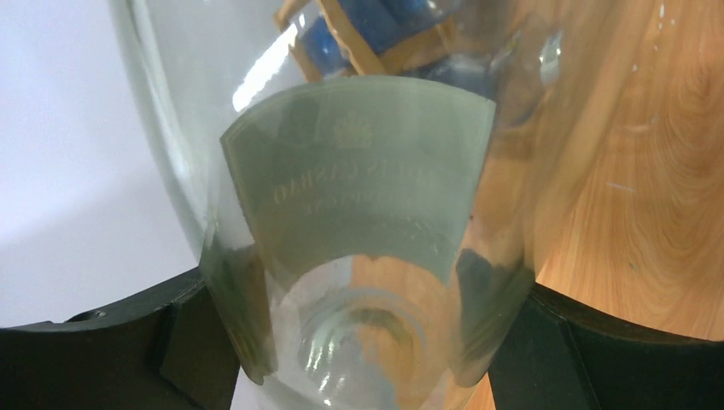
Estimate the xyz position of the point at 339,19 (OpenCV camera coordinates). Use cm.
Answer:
(-2.5, -16.3, 31.5)

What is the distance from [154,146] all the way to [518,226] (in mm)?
556

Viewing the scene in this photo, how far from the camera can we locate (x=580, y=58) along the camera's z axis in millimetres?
291

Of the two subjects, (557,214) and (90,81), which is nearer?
(557,214)

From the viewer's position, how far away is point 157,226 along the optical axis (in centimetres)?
61.4

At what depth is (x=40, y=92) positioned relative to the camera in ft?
1.709

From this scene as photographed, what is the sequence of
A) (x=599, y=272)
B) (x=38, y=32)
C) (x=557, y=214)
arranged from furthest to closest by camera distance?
1. (x=38, y=32)
2. (x=557, y=214)
3. (x=599, y=272)

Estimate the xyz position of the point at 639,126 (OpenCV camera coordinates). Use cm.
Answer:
(21.0, -6.4, 28.3)

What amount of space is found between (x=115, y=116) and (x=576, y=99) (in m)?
0.619

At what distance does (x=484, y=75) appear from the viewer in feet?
0.974

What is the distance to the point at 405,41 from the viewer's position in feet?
1.037

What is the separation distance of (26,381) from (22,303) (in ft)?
2.383

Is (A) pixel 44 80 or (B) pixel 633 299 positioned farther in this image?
(A) pixel 44 80

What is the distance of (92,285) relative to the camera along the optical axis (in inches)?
23.45

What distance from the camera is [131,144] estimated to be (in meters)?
0.577

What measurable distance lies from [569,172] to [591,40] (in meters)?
0.109

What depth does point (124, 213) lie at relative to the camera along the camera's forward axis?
1.941 ft

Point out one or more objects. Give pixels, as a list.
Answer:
- wine bottle [359, 188]
